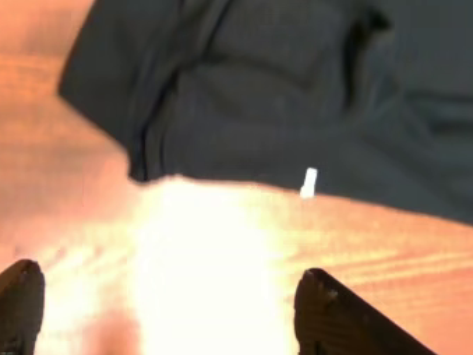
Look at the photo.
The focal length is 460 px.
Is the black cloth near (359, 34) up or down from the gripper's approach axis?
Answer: Down.
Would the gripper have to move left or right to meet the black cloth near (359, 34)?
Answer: Right.
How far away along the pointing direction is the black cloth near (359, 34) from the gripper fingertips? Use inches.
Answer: About 12.1 inches.
